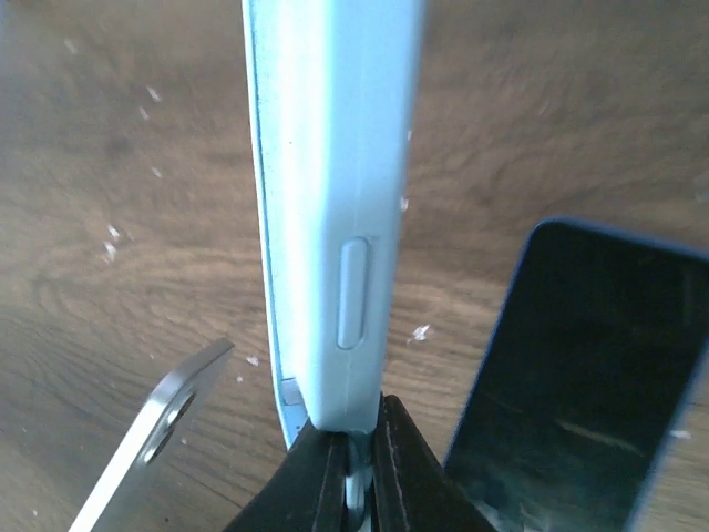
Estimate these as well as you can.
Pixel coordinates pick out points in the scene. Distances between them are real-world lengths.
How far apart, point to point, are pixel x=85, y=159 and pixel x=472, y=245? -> That's roughly 0.395 m.
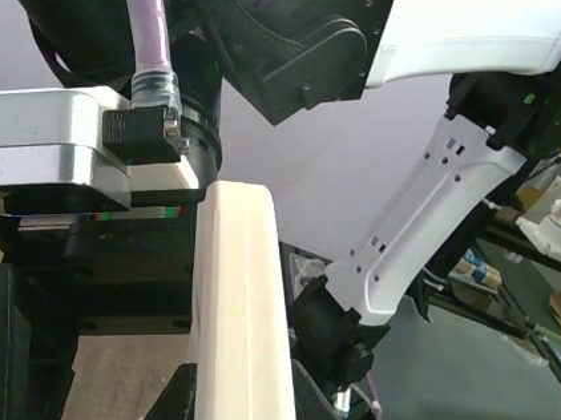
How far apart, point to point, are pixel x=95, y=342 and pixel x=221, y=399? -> That's roughly 0.497 m.
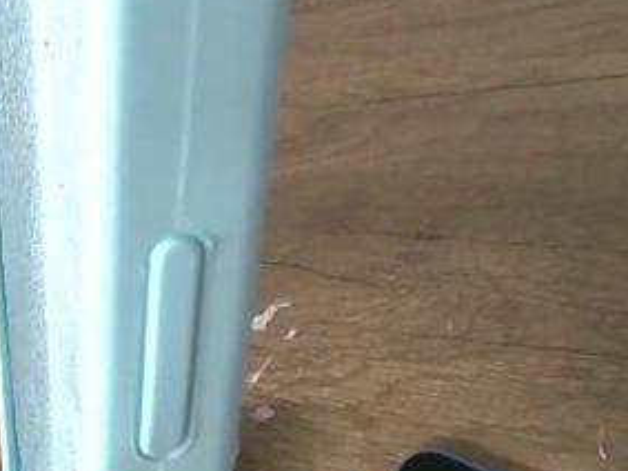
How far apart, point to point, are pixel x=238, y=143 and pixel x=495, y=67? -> That's roughly 0.360 m.
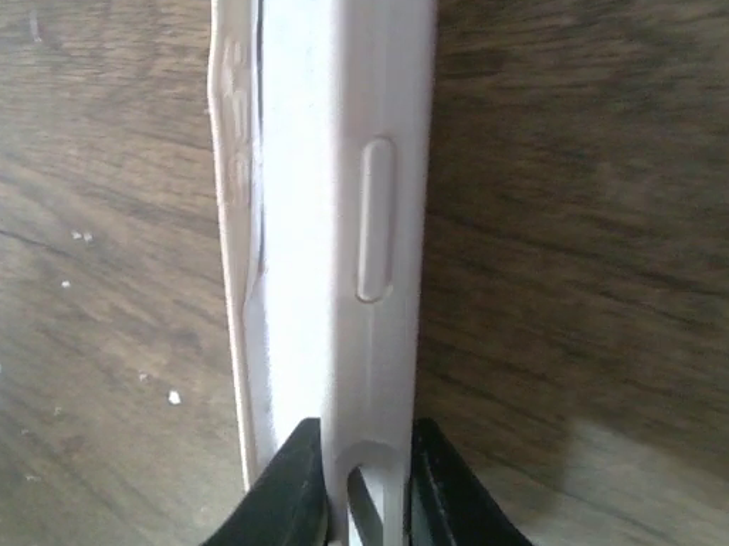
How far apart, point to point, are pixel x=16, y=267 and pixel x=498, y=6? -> That's roughly 0.230 m.
